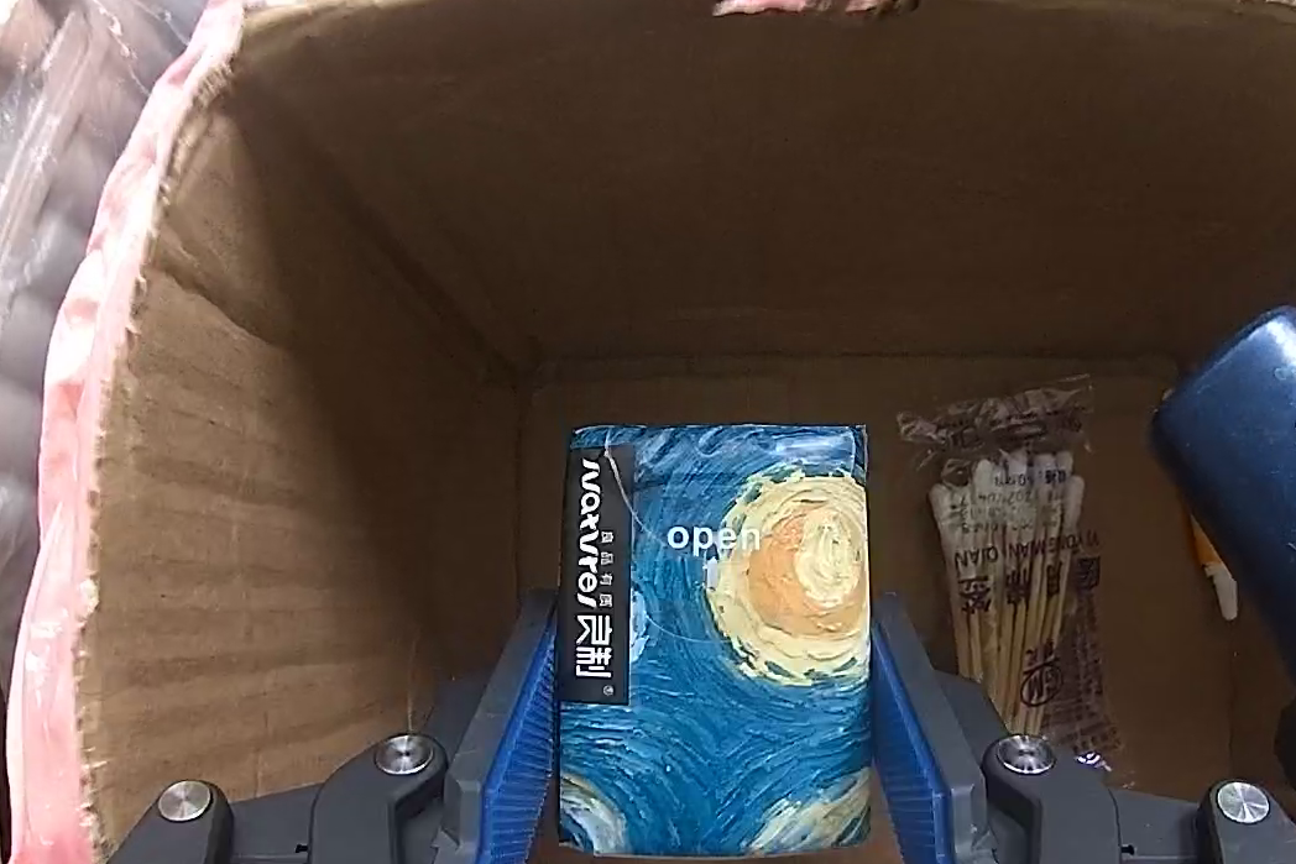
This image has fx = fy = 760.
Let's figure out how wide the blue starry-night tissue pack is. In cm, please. Roughly 4 centimetres.
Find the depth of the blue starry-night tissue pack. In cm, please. Roughly 10 centimetres.
